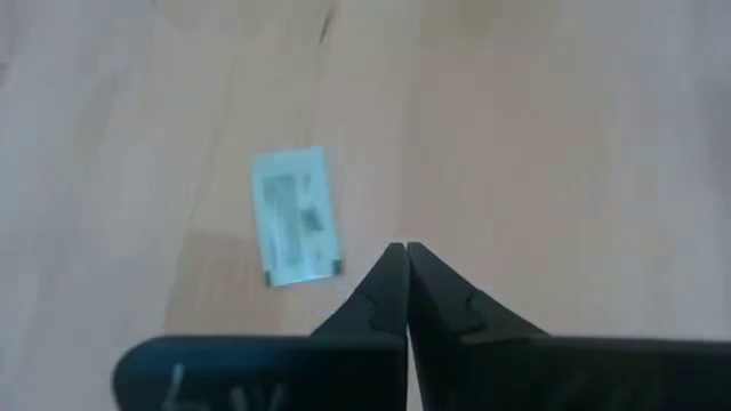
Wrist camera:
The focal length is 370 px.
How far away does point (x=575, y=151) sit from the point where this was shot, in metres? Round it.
~0.21 metres
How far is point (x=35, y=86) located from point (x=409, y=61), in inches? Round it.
~7 inches
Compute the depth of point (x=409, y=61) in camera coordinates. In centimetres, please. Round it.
~21 centimetres
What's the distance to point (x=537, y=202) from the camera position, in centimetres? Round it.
~20 centimetres
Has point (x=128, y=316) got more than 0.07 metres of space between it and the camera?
yes
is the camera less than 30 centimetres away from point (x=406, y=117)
yes
